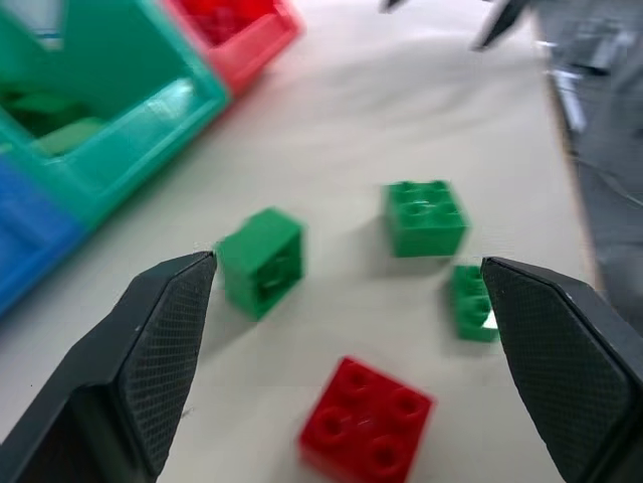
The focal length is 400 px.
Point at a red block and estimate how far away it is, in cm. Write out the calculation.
Pixel: (368, 419)
Edge pixels: (316, 405), (415, 455)
Apparent size = √((415 − 316)² + (455 − 405)²) = 111 px
Physical size ≈ 3.1 cm
Distance from the camera = focal length × physical size ÷ apparent size = 400 × 3.1 ÷ 111 = 11.2 cm
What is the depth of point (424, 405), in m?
0.12
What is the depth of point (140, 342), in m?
0.06
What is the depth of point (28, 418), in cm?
5.4
